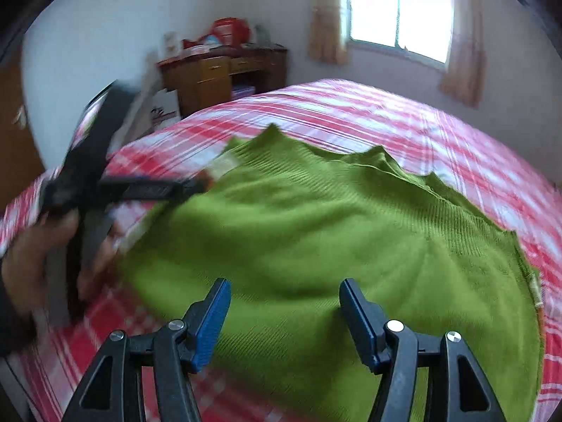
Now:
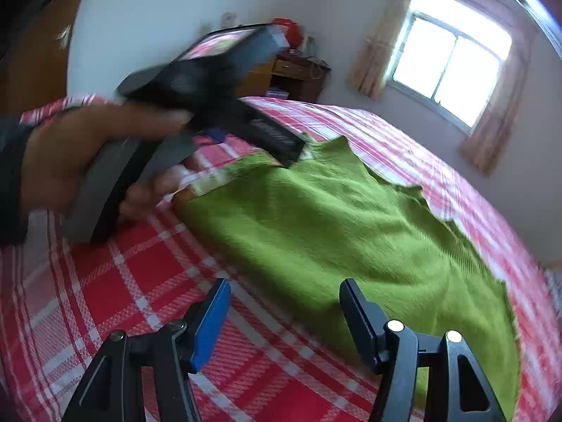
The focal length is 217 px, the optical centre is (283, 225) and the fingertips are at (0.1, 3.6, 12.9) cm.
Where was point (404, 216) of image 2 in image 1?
[355, 194]
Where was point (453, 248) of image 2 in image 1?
[434, 211]
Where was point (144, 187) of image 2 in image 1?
[86, 272]
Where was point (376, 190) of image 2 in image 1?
[318, 172]
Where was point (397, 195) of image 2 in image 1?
[348, 168]
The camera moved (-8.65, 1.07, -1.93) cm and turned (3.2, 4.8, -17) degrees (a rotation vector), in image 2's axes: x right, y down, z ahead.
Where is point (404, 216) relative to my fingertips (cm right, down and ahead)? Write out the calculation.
In image 1: (355, 194)
Lens distortion: too large to triangulate
Depth ≈ 23.5 cm
Right of the camera ≈ 14.7 cm
Down from the camera ≈ -1.1 cm
From the fingertips = (right, down, depth) - fingertips = (14.7, -1.1, 23.5) - (0.1, 3.6, 12.9) = (14.6, -4.7, 10.6) cm
Between the fingers? no
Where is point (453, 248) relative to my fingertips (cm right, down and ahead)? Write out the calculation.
In image 1: (434, 211)
Lens distortion: too large to triangulate
Depth ≈ 21.7 cm
Right of the camera ≈ 22.1 cm
Down from the camera ≈ 2.9 cm
From the fingertips = (right, down, depth) - fingertips = (22.1, 2.9, 21.7) - (0.1, 3.6, 12.9) = (22.0, -0.7, 8.8) cm
Between the fingers? no
